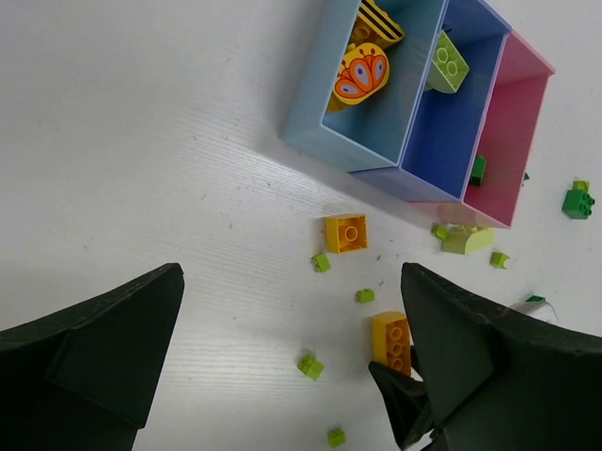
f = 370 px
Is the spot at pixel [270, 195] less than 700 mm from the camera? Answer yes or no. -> Yes
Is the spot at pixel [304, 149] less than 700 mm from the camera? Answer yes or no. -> Yes
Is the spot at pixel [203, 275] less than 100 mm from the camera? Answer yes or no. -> No
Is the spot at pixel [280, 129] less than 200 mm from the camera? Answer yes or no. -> No
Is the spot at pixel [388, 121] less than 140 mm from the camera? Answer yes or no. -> No
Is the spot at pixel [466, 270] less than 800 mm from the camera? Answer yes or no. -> Yes
